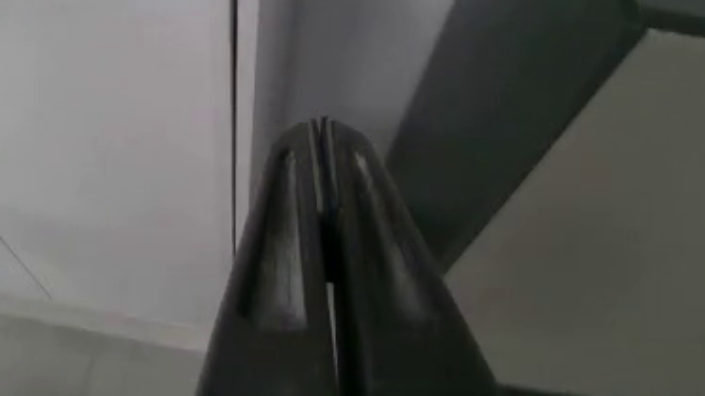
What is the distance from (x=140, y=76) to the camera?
44.0 cm

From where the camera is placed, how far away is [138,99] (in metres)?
0.468

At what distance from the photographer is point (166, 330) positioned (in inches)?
40.26

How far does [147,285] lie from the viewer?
857 mm

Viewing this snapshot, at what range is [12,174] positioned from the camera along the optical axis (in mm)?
595

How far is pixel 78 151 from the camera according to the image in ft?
1.799

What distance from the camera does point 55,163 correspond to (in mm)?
570
